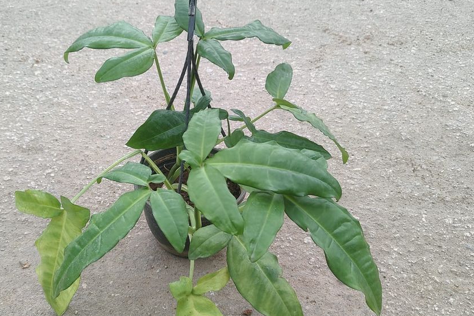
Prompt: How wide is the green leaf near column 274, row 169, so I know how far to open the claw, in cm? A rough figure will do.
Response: approximately 6 cm

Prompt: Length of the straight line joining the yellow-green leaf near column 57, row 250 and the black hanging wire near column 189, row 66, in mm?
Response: approximately 326 mm

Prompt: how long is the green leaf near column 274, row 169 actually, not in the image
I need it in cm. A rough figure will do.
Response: approximately 17 cm

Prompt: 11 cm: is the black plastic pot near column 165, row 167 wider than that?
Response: yes

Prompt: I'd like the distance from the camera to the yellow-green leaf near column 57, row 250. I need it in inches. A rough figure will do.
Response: approximately 45 in

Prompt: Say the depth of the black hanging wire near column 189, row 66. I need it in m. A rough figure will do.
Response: approximately 1.10 m

